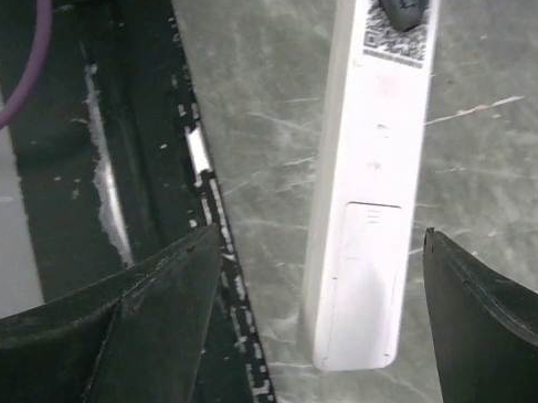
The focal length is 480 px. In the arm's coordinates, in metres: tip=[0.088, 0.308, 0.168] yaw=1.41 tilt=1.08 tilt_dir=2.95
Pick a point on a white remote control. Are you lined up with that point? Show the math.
White remote control: at (379, 57)
Going straight down, the gripper lands at: (319, 244)
Offset right in the picture ≈ 0.022 m
Offset up in the picture ≈ 0.066 m
Picture right, in the arm's axes = (cos(yaw), sin(yaw)) = (cos(1.41), sin(1.41)) = (0.160, 0.987)
Picture up, in the arm's axes = (-sin(yaw), cos(yaw)) = (-0.987, 0.160)
Move = offset right × picture right + offset up × picture up = 0.022 × (0.160, 0.987) + 0.066 × (-0.987, 0.160) = (-0.062, 0.032) m
New position = tip + move = (0.088, 0.308) + (-0.062, 0.032) = (0.026, 0.340) m
Length of the move = √((-0.062)² + 0.032²) = 0.070 m
Lined up (within 0.02 m)? 0.070 ≥ 0.02, so no
